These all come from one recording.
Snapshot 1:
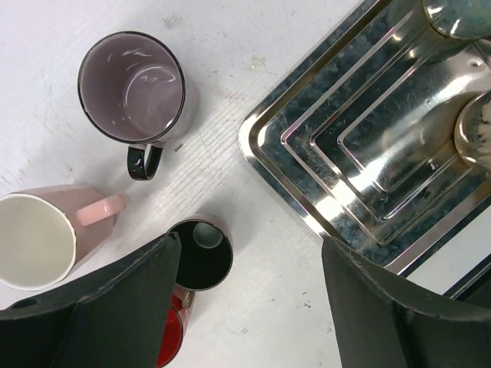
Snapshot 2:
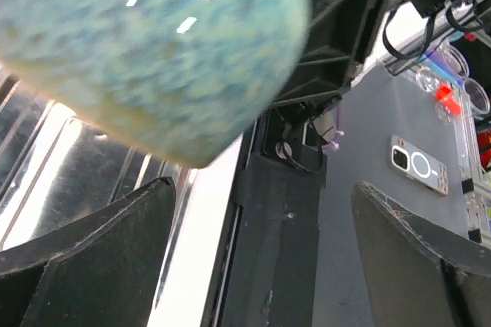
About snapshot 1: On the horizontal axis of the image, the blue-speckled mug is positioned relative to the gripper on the right.
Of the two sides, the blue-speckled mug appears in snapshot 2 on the left.
